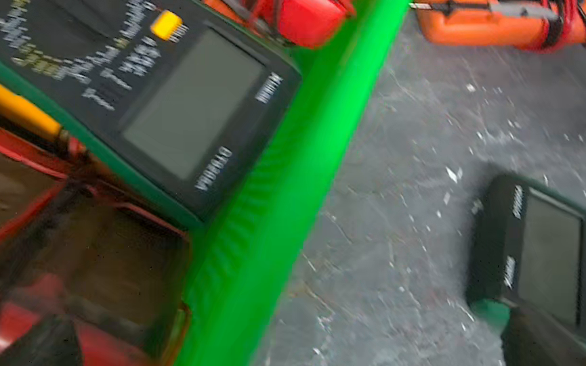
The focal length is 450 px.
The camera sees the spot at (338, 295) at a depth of 11 inches.
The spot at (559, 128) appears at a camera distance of 14 inches.
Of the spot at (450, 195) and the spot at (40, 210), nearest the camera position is the spot at (40, 210).
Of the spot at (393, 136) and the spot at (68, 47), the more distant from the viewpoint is the spot at (393, 136).
